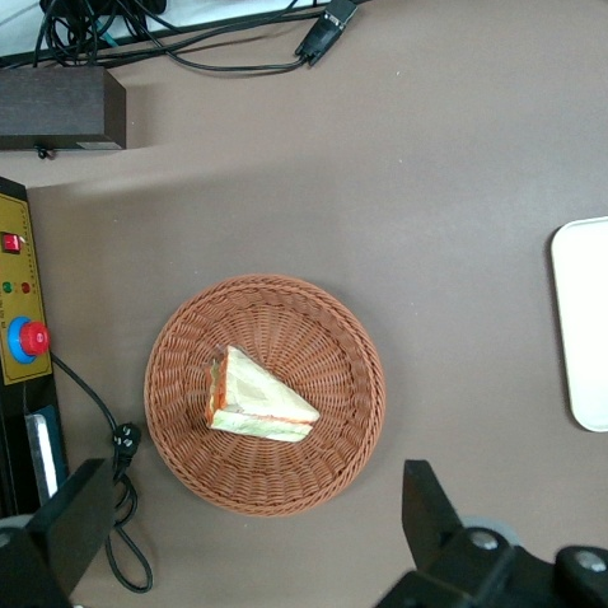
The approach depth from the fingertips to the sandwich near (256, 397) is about 37.5 centimeters.
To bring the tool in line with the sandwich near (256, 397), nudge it left.
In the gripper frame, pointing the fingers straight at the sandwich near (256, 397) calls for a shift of 3.3 centimeters to the left and 11.0 centimeters down.
